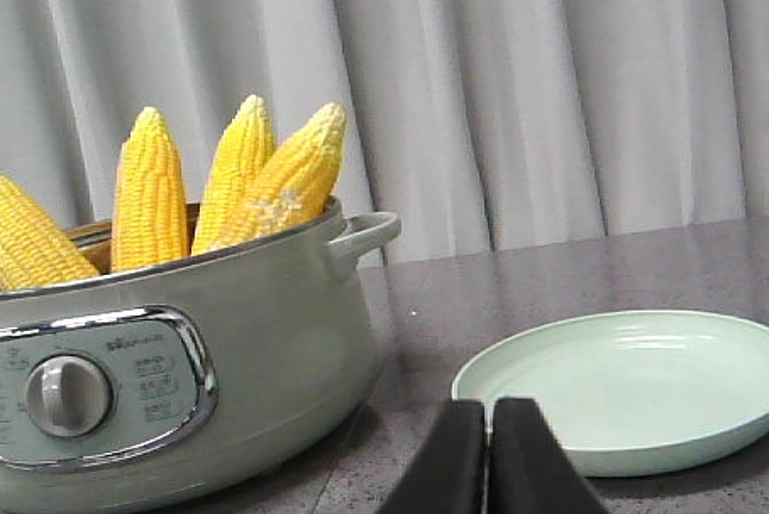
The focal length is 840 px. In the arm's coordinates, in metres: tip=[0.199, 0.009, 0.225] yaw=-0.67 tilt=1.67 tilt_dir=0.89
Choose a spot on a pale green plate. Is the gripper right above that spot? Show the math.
Pale green plate: at (634, 384)
Spot straight below the gripper: below the image
Error right in the image ≈ 0.074 m
Error up in the image ≈ 0.362 m
Image right, in the arm's axes = (cos(yaw), sin(yaw)) = (cos(-0.67), sin(-0.67)) = (0.784, -0.621)
Image up, in the arm's axes = (-sin(yaw), cos(yaw)) = (0.621, 0.784)
Move = error right × image right + error up × image up = 0.074 × (0.784, -0.621) + 0.362 × (0.621, 0.784) = (0.283, 0.238) m
New position = tip + move = (0.199, 0.009) + (0.283, 0.238) = (0.482, 0.247) m
Distance to move = √(0.283² + 0.238²) = 0.370 m
Lined up (within 0.02 m)? 0.370 ≥ 0.02, so no
